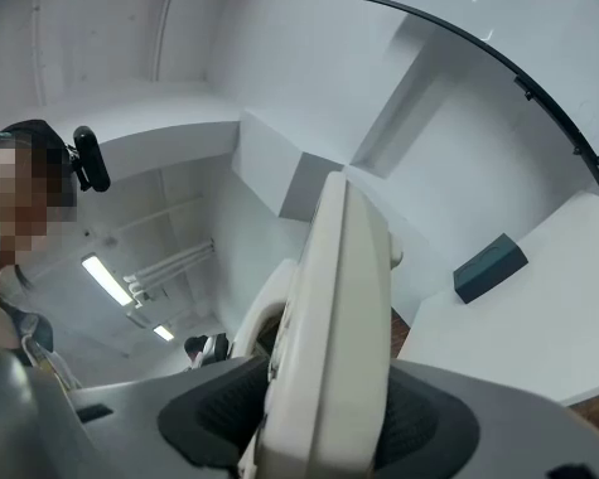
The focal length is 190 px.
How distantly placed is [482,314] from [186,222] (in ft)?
9.353

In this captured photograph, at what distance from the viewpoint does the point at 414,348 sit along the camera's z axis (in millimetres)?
521

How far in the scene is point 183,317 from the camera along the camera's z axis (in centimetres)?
391.4

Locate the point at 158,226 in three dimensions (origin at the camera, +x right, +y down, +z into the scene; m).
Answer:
(-1.816, -0.213, 2.191)

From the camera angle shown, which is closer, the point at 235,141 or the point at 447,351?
the point at 447,351

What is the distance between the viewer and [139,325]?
8.424 feet

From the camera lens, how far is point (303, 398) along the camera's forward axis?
0.054m

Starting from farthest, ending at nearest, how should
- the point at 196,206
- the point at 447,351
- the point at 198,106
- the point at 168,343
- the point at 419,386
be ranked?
the point at 168,343 > the point at 196,206 > the point at 198,106 > the point at 447,351 > the point at 419,386

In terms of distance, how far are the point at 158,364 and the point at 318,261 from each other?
570.2cm

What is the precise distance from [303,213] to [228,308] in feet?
9.943

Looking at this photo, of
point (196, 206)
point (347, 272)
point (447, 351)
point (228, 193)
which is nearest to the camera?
point (347, 272)

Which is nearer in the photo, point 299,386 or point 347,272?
point 299,386

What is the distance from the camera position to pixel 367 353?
66 mm

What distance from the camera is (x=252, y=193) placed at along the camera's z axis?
5.085ft

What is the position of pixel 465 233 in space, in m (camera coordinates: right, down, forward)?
(0.768, -0.049, 0.712)

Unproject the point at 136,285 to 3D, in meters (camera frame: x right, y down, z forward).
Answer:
(-2.007, 0.500, 1.921)

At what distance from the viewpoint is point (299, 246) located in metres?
1.373

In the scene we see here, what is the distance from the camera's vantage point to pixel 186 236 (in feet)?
8.200

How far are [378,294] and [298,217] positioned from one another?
3.329 ft

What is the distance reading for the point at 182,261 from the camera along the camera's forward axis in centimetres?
242.2

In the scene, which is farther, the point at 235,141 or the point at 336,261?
the point at 235,141

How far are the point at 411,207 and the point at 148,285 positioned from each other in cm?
289.8

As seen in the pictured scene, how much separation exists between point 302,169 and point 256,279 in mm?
1497
